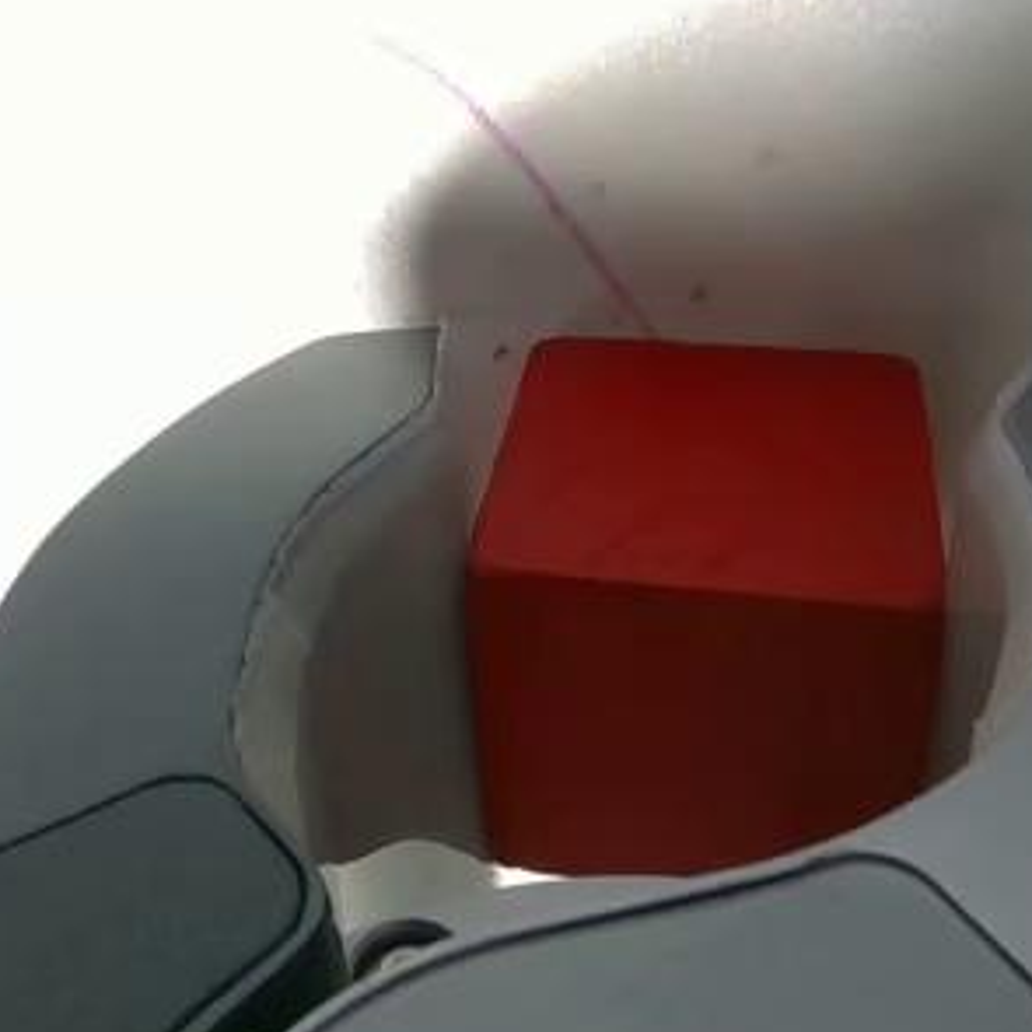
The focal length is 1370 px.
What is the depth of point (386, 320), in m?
0.151
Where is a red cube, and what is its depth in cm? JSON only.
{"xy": [711, 571], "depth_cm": 10.8}
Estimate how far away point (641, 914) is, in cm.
6.2
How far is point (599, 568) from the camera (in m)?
0.110
